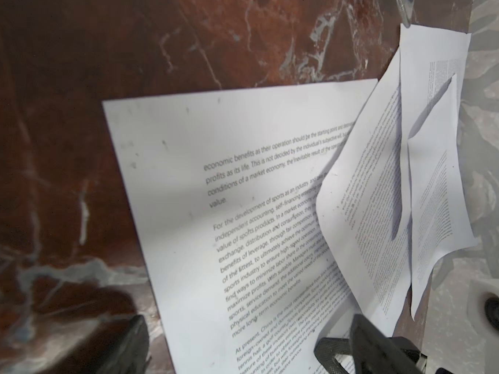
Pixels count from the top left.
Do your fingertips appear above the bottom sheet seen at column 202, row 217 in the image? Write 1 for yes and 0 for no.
0
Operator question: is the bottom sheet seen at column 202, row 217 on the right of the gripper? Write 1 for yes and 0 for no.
0
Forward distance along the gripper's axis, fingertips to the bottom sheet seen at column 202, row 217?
3.3 cm
